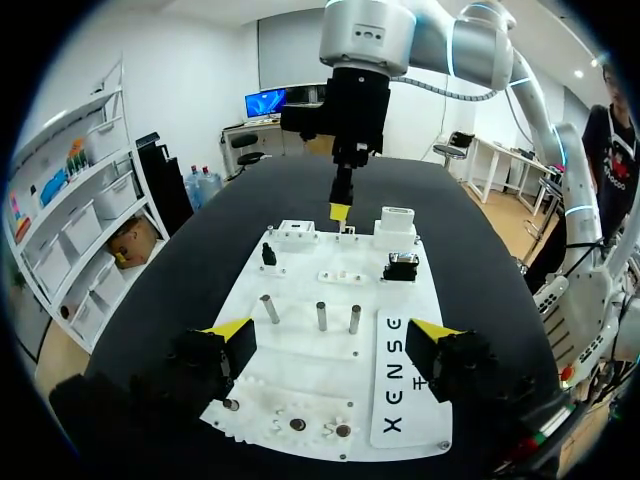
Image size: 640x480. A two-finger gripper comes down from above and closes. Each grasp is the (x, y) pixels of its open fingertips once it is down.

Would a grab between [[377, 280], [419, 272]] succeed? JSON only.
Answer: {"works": true}

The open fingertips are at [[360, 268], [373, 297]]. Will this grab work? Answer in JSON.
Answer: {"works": false, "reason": "misses"}

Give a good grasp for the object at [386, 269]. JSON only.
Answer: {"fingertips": [[379, 266], [421, 282]]}

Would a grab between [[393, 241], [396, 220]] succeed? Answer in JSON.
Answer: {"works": true}

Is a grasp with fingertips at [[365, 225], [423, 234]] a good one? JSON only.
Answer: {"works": true}

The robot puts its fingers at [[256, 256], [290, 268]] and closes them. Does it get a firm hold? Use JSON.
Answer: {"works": true}

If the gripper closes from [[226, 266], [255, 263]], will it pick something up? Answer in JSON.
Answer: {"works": false, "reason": "misses"}

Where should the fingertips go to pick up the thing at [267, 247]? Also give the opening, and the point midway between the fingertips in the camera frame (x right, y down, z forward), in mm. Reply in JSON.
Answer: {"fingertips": [[249, 264], [293, 262]], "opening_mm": 60, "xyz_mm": [-75, 24, 262]}

